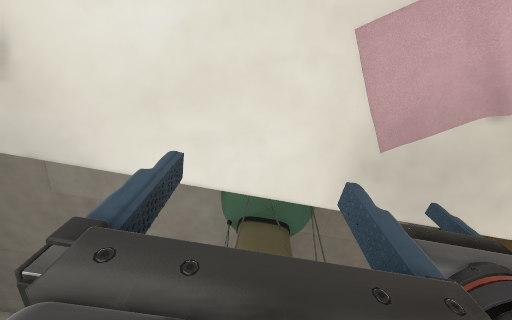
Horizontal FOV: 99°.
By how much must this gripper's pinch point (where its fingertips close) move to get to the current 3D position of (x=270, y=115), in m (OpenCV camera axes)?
(0.015, -0.078, 0.164)

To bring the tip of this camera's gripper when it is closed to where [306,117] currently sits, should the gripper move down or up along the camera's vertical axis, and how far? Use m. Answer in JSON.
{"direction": "up", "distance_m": 0.075}

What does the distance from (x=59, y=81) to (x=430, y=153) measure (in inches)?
21.56

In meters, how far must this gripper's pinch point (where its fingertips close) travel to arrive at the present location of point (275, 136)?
0.185

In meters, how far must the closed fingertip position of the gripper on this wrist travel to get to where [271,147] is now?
0.188

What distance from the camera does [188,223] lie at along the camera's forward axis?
149.1cm

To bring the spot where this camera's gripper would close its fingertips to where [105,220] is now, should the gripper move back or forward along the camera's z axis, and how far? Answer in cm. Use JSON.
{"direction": "back", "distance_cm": 7.3}

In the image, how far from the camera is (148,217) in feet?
0.336

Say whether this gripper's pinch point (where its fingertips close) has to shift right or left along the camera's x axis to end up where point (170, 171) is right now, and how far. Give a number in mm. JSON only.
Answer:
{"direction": "left", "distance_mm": 54}

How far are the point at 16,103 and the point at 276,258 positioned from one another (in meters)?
0.447

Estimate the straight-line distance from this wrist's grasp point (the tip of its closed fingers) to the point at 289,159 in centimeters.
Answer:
19.8

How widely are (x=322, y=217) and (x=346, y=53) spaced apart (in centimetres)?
131.6

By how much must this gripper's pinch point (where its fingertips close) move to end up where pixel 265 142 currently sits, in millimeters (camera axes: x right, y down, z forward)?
(9, -40, 181)

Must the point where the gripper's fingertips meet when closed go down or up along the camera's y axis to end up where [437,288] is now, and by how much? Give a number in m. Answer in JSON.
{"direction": "down", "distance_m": 0.024}

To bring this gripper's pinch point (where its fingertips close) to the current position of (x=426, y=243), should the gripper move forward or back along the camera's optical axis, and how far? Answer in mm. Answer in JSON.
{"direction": "forward", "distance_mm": 46}

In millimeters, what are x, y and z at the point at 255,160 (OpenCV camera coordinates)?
(-1, 1, 346)

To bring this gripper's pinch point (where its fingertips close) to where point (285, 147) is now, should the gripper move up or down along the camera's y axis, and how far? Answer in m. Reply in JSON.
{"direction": "up", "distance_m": 0.033}

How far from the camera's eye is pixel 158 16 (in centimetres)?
26.9

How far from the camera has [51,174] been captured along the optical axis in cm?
135.5

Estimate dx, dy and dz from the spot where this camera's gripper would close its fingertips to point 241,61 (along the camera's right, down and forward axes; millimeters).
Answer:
(-25, -143, 136)
